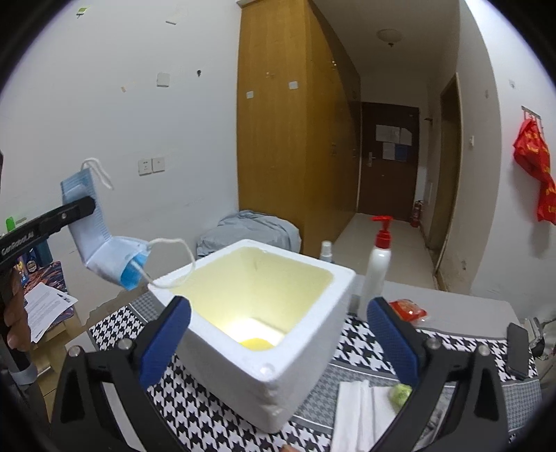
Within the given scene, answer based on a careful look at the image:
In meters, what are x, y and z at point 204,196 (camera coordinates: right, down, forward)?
(-0.512, -0.275, 1.403)

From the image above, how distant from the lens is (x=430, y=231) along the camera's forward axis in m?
2.273

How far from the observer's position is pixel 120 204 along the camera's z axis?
34.37 inches

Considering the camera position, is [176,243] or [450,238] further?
[450,238]

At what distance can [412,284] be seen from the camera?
1.664 m

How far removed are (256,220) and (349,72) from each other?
2424 millimetres

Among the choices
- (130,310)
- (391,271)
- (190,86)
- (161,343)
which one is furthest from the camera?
(391,271)

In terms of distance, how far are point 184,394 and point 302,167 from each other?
4.531 feet

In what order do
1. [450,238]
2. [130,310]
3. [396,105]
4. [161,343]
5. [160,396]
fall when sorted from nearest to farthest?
[161,343]
[160,396]
[130,310]
[450,238]
[396,105]

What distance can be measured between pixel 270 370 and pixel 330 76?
7.069ft

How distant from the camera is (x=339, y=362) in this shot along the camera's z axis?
0.284 meters

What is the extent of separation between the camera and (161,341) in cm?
7.2

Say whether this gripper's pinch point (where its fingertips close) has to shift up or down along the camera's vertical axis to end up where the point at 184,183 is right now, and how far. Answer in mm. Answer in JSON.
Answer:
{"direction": "up", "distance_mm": 370}

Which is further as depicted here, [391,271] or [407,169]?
[407,169]

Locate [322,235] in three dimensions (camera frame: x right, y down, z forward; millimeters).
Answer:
(421, -10, 2009)

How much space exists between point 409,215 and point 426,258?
1.454m

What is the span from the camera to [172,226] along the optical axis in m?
1.207

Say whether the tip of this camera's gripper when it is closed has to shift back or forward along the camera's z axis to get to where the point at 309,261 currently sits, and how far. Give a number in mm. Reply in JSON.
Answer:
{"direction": "forward", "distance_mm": 138}

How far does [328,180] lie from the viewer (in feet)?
6.168

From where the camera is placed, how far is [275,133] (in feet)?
4.528

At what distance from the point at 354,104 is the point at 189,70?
2.465 m

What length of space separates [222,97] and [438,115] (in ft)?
8.697

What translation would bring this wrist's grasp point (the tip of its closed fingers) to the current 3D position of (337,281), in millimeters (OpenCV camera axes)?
(64, 13, 93)

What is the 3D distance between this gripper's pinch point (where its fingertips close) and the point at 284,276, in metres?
0.161

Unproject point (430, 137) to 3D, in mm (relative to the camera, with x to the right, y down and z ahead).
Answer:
(2397, -1552, 2442)

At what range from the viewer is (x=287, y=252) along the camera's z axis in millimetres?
291

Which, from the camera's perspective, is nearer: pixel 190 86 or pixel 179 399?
pixel 179 399
